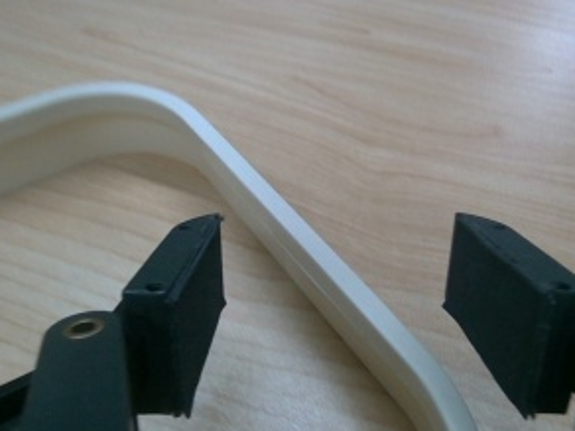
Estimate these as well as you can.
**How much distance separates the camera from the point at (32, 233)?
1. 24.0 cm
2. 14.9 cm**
2. 14.9 cm

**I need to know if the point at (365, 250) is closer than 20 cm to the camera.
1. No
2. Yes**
2. Yes

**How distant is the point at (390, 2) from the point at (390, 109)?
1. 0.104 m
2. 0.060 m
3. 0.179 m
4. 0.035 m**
1. 0.104 m

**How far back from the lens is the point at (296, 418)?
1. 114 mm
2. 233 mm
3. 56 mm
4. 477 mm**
1. 114 mm

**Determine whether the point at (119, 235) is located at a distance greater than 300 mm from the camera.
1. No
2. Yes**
1. No

